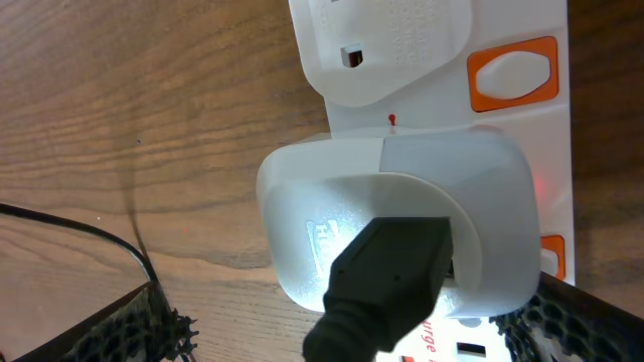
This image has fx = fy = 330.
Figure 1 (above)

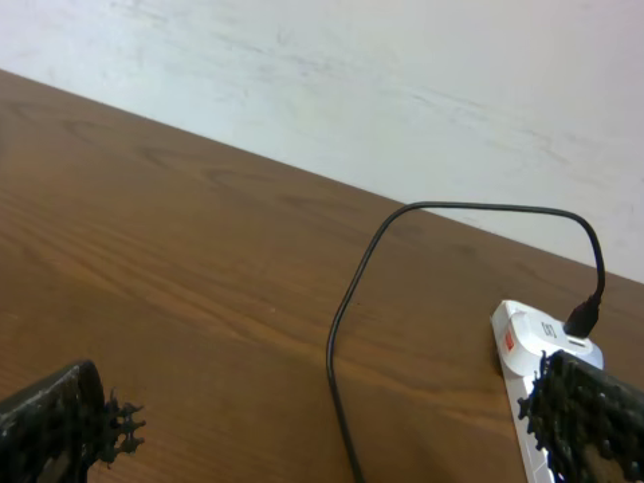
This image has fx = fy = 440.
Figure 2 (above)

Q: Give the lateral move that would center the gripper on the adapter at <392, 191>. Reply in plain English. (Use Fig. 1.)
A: It's 0.6 inches to the right.
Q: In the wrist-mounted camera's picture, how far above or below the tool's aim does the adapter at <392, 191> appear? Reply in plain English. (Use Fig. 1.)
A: A correction of 1.5 inches up.
